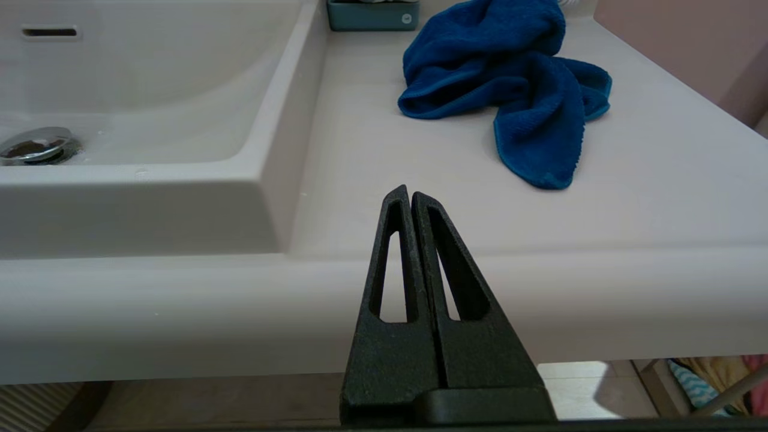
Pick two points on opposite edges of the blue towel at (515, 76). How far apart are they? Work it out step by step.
Physical size ≈ 17.5 cm
Opposite edges: (424, 26), (594, 119)
Apparent size = √((594 − 424)² + (119 − 26)²) = 194 px
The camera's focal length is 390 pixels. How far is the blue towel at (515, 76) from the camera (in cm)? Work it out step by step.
Distance = focal length × physical size ÷ apparent size = 390 × 17.5 ÷ 194 = 35.2 cm
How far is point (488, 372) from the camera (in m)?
0.072
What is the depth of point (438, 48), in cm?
32.6
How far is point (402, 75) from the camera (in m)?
0.410
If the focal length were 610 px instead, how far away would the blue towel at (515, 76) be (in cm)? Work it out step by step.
Distance = focal length × physical size ÷ apparent size = 610 × 17.5 ÷ 194 = 55.0 cm
